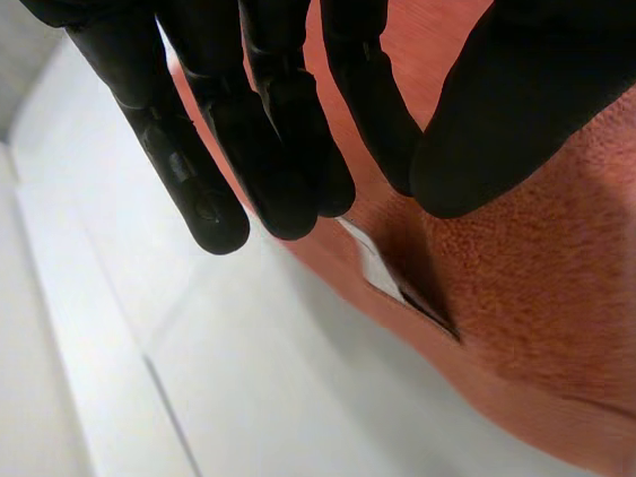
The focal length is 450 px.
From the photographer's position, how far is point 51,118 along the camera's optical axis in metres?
0.550

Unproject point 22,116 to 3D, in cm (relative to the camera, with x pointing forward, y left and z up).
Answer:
(63.7, 41.7, 17.1)

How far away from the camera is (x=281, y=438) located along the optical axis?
211 millimetres

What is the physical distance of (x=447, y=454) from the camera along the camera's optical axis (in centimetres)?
17.2

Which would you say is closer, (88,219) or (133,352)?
(133,352)

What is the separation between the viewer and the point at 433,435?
0.177 metres

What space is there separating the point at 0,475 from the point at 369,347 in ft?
0.767

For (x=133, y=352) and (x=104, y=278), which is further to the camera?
(x=104, y=278)

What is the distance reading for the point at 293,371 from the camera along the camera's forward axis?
0.716 feet

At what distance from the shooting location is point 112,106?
443 millimetres

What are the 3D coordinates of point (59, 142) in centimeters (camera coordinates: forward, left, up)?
(50.1, 28.7, 10.6)

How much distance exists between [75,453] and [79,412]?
1.07 inches

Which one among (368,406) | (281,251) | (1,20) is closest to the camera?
(368,406)

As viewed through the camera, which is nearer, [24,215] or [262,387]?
[262,387]

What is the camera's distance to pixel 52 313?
37.4 centimetres

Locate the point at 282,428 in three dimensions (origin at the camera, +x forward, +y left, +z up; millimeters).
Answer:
(212, 17, -91)

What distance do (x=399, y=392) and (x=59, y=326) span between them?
0.297m

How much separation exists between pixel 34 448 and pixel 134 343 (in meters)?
0.087

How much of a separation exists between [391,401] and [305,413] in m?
0.044

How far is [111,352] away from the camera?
30.7 centimetres

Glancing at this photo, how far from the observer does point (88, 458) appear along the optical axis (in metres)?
0.286

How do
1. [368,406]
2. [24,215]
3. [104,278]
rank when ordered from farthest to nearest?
[24,215] > [104,278] > [368,406]

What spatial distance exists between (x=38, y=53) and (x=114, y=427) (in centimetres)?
57.2
